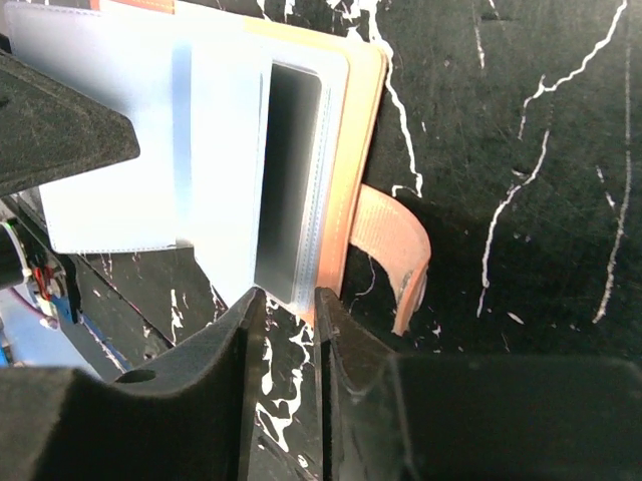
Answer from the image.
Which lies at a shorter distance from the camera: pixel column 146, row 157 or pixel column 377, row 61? Pretty sure it's pixel column 377, row 61.
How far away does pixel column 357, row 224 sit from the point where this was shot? 14.3 cm.
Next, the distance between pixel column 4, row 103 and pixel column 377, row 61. About 10.1 cm apart.
